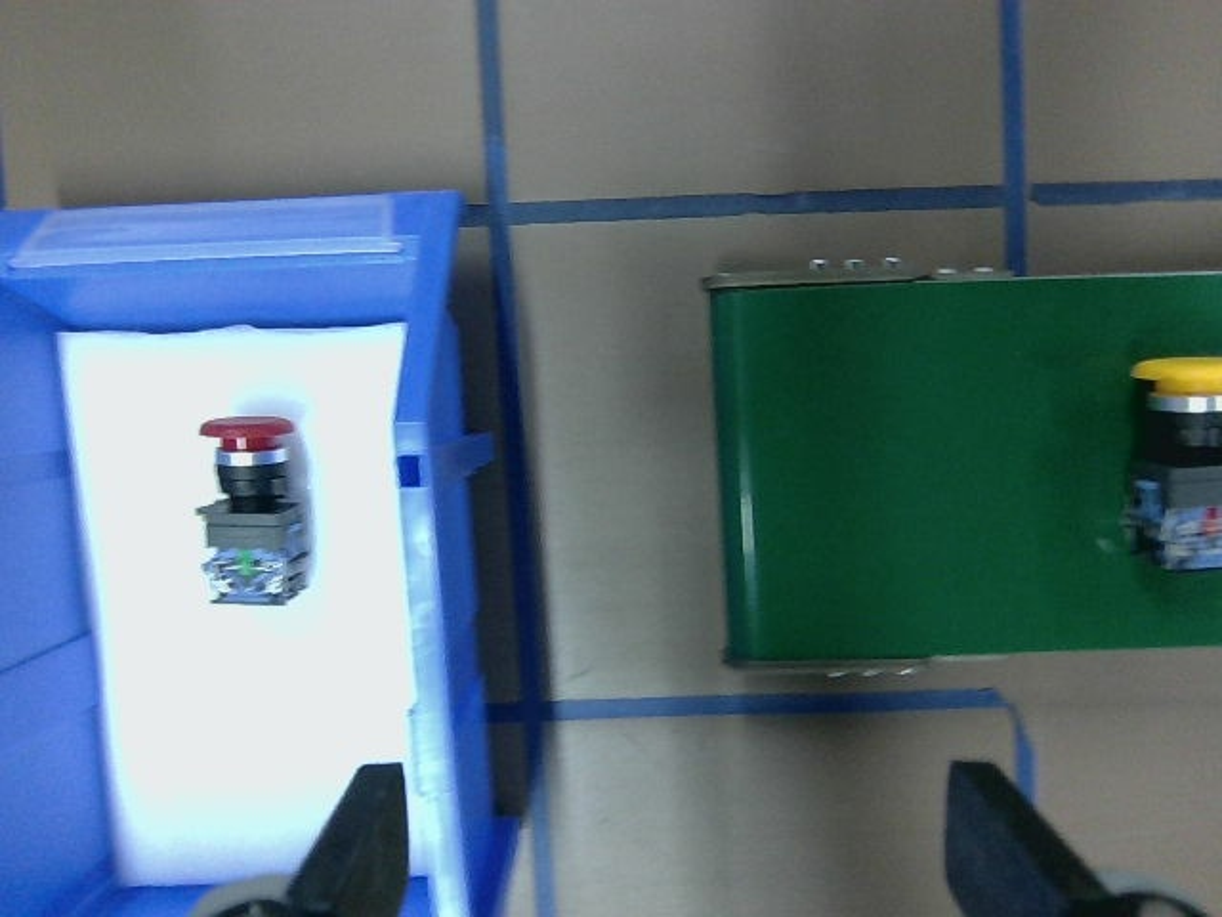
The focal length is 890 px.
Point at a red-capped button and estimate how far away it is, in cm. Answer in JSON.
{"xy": [243, 434], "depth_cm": 36.2}
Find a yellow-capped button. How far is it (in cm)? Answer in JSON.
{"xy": [1173, 373], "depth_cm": 34.0}
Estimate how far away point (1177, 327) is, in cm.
35.0
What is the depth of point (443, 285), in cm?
33.0
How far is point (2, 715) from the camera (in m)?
0.347
